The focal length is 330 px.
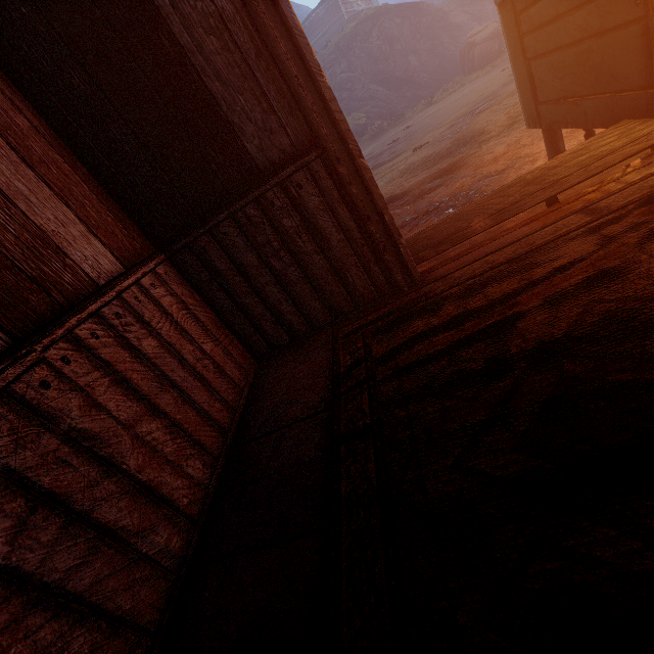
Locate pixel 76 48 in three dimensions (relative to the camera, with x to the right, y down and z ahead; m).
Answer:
(-1.02, -1.13, 1.33)

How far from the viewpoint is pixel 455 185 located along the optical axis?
19.0ft

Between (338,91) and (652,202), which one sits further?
(338,91)

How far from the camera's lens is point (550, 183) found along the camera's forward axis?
176cm

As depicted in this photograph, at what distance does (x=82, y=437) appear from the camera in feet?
3.28

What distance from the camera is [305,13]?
74.2 m

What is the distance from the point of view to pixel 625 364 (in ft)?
2.75

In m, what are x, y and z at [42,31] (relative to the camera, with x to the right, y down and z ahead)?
(-1.14, -1.18, 1.31)

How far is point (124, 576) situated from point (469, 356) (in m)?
1.26

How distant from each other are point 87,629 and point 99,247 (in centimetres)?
132

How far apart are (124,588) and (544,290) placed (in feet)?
5.42

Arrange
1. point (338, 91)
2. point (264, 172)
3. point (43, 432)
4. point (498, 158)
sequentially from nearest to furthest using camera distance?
point (43, 432)
point (264, 172)
point (498, 158)
point (338, 91)

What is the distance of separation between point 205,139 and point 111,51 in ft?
1.48

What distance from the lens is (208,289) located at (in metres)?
1.83

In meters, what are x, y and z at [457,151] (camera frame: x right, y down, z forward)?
(3.01, -4.05, 7.56)

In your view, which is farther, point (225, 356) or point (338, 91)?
point (338, 91)

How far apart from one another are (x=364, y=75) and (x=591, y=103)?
32.4 m

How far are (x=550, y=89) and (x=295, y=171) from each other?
2189mm

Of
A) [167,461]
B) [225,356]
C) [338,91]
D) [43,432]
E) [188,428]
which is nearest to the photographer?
[43,432]

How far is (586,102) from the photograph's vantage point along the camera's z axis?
2.10 meters

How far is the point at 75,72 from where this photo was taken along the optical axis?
1.37 metres

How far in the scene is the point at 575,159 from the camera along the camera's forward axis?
182cm
